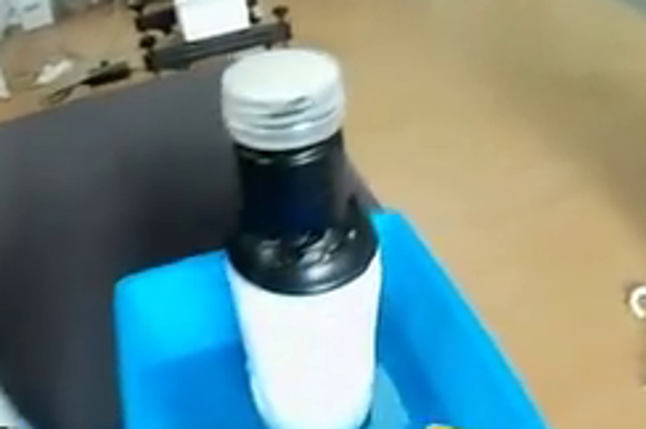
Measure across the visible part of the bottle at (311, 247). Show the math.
Real size ≈ 5.7 cm
Edge pixels: (228, 260), (374, 238)
Size in pixels = sqrt((374 - 228)^2 + (260 - 238)^2) = 148 px
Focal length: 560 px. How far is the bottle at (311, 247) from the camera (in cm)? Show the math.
Depth = focal length * real size / size in pixels = 560 * 5.7 / 148 = 21.6 cm
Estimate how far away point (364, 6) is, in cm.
293.6
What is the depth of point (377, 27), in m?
2.690
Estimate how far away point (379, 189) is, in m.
1.725
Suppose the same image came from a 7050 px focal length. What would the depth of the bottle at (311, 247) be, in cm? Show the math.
Depth = focal length * real size / size in pixels = 7050 * 5.7 / 148 = 271.5 cm
